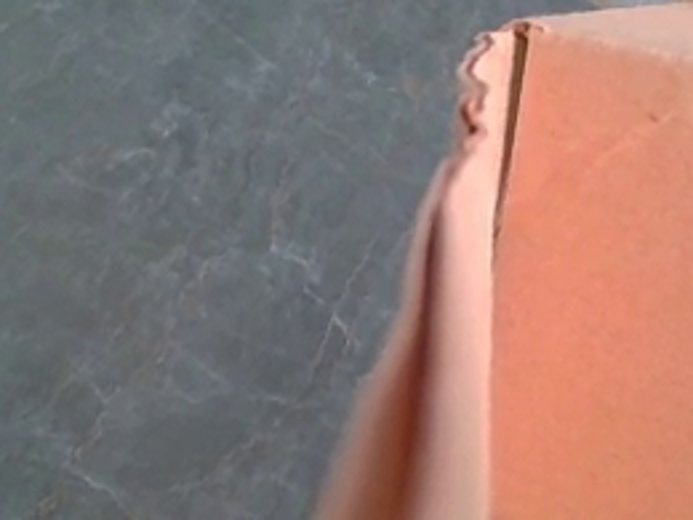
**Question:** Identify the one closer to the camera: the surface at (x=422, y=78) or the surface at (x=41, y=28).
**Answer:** the surface at (x=41, y=28)

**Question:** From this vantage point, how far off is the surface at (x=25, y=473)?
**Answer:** 38.6 centimeters

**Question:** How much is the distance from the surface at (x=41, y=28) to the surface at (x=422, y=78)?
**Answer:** 20.7 centimeters

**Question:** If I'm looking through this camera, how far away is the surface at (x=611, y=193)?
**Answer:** 11.4 centimeters

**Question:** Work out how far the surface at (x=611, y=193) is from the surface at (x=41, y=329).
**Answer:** 34.5 centimeters

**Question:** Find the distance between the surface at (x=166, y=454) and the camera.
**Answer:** 41.1 centimeters

